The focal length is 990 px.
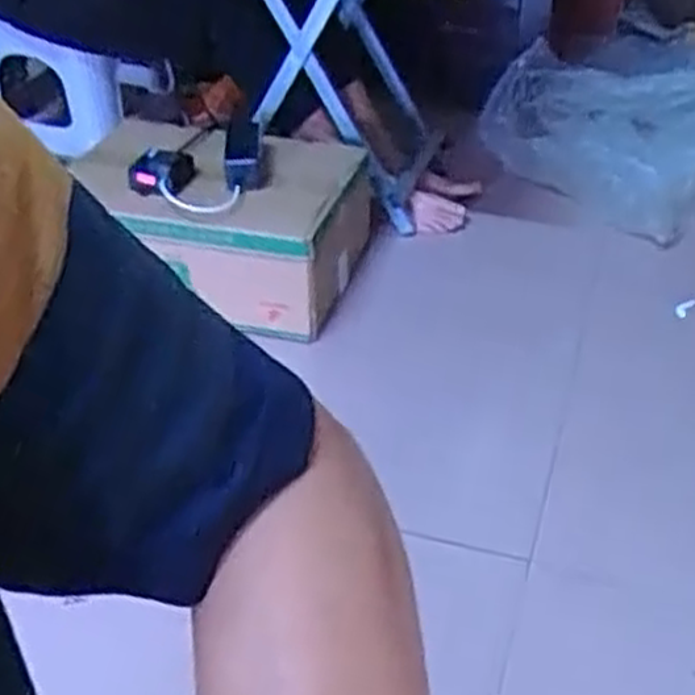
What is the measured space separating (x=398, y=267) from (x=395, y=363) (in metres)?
0.205

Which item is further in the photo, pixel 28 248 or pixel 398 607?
pixel 398 607

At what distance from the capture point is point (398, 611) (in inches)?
13.21

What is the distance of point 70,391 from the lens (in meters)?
0.320

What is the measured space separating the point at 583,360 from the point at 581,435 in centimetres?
13.0

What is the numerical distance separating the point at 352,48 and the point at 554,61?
444 millimetres

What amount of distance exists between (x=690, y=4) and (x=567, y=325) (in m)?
0.951

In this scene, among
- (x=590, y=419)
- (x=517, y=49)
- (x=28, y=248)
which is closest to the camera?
(x=28, y=248)

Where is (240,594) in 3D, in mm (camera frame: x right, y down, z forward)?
(-34, 78, 319)

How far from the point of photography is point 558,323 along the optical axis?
166.6 centimetres

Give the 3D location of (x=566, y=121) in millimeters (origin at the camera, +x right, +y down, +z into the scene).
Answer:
(446, -459, 1981)

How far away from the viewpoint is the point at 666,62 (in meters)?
1.939

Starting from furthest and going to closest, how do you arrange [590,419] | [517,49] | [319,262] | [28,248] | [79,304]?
1. [517,49]
2. [590,419]
3. [319,262]
4. [79,304]
5. [28,248]

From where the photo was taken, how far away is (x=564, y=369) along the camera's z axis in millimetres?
1672

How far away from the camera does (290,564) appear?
326 mm

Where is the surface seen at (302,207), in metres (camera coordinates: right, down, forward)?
(-0.069, -0.214, 1.515)

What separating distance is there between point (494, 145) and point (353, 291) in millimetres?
363

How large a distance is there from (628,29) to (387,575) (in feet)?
6.750

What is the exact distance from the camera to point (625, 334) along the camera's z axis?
63.41 inches

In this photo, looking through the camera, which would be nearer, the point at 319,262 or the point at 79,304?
the point at 79,304

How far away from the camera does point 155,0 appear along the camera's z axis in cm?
149.4

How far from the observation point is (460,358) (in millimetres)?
1787

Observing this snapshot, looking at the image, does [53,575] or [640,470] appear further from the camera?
[640,470]
